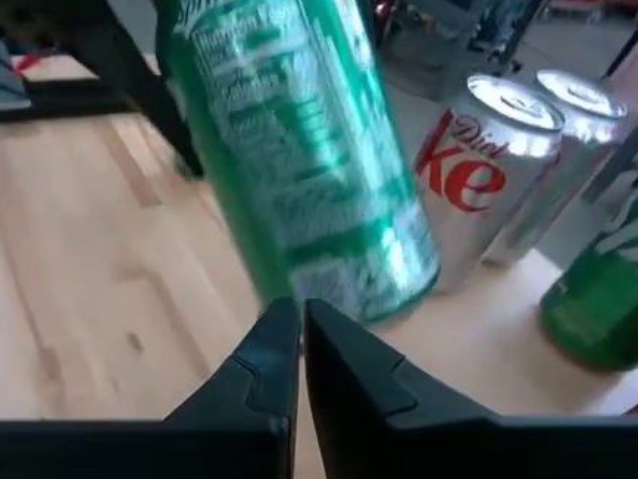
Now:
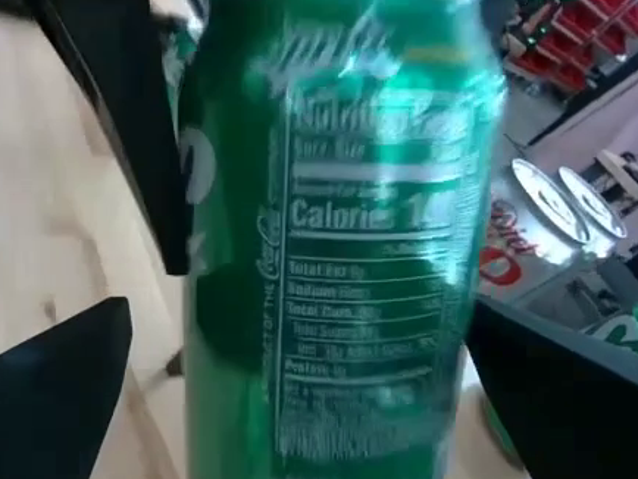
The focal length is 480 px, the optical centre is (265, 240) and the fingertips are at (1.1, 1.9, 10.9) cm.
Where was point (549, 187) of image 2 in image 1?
[515, 91]
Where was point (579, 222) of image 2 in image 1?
[556, 113]
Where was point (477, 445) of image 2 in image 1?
[531, 349]
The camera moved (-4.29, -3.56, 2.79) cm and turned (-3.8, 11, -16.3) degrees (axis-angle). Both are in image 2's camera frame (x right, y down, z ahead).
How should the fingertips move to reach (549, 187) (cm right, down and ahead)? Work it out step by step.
In image 1: (515, 91)
Lens distortion: small
Corrected for the turn = (515, 91) rotated by (3.8, -11, 16.3) degrees = (444, 129)
Parallax in x = 444 - 549 = -105 px
Pixels from centre = 444 - 265 = 179 px
Depth = (focal length * move right - pixels from centre * move ahead) / parallax = (480 * (-4.29) - 179 * 2.79) / (-105) = (-2059.2 - 499.41) / (-105) = -2558.61 / (-105) = 24.4 cm
Right of the camera ≈ 14.6 cm
Down from the camera ≈ -2.7 cm
Offset = (right, down, depth) - fingertips = (14.6, -2.7, 24.4) - (1.1, 1.9, 10.9) = (13.5, -4.6, 13.5) cm
Between the fingers? no
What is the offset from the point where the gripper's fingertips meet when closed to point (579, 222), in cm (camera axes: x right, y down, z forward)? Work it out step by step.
In image 1: (556, 113)
Lens distortion: small
Corrected for the turn = (556, 113) rotated by (3.8, -11, 16.3) degrees = (471, 161)
Parallax in x = 471 - 579 = -108 px
Pixels from centre = 471 - 265 = 206 px
Depth = (focal length * move right - pixels from centre * move ahead) / parallax = (480 * (-4.29) - 206 * 2.79) / (-108) = (-2059.2 - 574.74) / (-108) = -2633.94 / (-108) = 24.4 cm
Right of the camera ≈ 16.2 cm
Down from the camera ≈ -0.9 cm
Offset = (right, down, depth) - fingertips = (16.2, -0.9, 24.4) - (1.1, 1.9, 10.9) = (15.1, -2.8, 13.5) cm
Between the fingers? no
